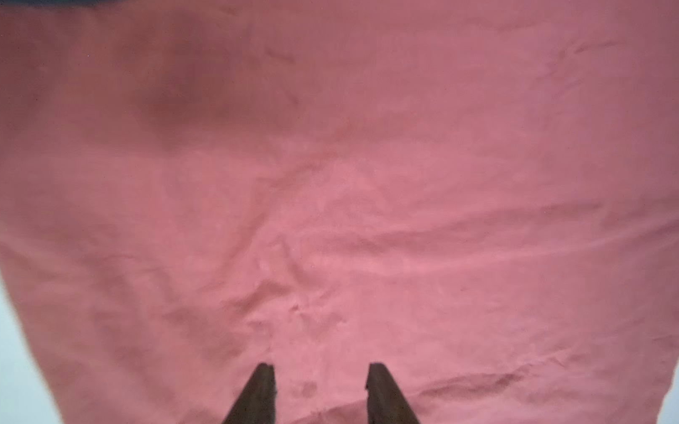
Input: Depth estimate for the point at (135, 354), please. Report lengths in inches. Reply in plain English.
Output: Depth: 7.1 inches.
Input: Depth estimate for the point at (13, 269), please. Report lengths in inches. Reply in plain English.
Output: Depth: 6.0 inches.
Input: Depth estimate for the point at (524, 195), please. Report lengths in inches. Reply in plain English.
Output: Depth: 9.3 inches.
